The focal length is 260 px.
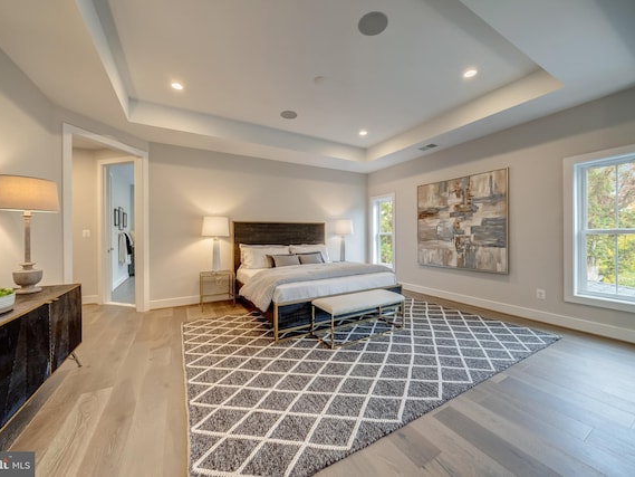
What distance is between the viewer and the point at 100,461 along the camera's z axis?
1.31m

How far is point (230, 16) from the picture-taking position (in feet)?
6.50

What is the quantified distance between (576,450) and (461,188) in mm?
3505

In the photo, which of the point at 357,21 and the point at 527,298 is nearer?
the point at 357,21

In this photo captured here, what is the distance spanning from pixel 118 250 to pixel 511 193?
781 centimetres

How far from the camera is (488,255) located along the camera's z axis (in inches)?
152

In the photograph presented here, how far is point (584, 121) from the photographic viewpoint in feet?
9.83

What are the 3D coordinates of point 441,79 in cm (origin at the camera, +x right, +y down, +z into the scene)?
(136, -175, 286)

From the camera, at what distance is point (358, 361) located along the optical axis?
7.76 feet

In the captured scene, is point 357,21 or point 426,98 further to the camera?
point 426,98

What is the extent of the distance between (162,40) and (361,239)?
4830 millimetres

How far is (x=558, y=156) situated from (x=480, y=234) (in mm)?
1293

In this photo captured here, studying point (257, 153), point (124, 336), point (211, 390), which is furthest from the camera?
point (257, 153)

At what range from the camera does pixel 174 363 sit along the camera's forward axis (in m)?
2.34

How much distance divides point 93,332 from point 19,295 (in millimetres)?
1527

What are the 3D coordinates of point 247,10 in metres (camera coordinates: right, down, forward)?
(-0.53, -1.72, 1.93)

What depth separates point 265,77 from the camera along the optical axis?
9.04 feet

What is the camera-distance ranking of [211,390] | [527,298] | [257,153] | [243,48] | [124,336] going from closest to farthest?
[211,390] < [243,48] < [124,336] < [527,298] < [257,153]

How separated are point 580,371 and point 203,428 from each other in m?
2.96

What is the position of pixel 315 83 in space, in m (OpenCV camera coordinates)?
(-0.03, -1.74, 2.88)

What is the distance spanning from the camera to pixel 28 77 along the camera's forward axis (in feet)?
7.44

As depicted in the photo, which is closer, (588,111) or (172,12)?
(172,12)

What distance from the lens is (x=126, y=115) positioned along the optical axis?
3.06 metres
